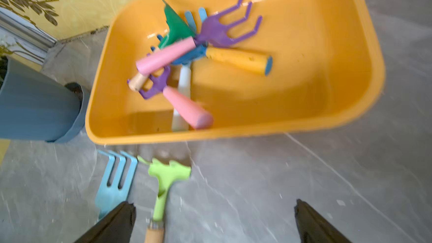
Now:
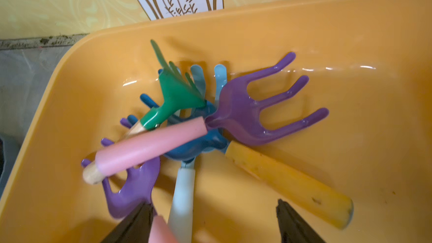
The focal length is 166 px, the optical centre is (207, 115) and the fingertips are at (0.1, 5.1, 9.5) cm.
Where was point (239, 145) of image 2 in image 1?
[214, 48]
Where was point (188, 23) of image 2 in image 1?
out of view
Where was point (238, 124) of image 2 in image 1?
[213, 37]
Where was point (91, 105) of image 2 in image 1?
[129, 49]
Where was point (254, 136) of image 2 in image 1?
[224, 43]
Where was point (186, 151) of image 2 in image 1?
[184, 58]
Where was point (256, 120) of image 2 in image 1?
[225, 35]
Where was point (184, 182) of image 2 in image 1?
[184, 74]
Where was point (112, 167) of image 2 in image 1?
[146, 68]
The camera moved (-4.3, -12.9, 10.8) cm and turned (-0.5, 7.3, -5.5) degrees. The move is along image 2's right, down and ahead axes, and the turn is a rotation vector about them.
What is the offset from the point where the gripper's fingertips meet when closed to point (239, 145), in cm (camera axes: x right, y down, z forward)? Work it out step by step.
In image 1: (214, 48)
Lens distortion: small, but non-square pixels can throw off triangulation
Depth ≈ 15.4 cm
Right of the camera ≈ 3.0 cm
Down from the camera ≈ 2.6 cm
Offset = (right, down, depth) − fingertips = (3.0, 2.6, 15.4) − (0.1, 5.1, 9.5) = (2.9, -2.5, 5.9) cm
If I closed now, would that point be between the fingertips? no
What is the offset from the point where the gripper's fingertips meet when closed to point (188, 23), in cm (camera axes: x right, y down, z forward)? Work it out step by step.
In image 1: out of view, so can't triangulate
Depth ≈ 15.7 cm
Right of the camera ≈ -1.8 cm
Down from the camera ≈ -8.2 cm
Offset = (right, down, depth) − fingertips = (-1.8, -8.2, 15.7) − (0.1, 5.1, 9.5) = (-1.9, -13.3, 6.2) cm
If I closed now, would that point be between the fingertips? no
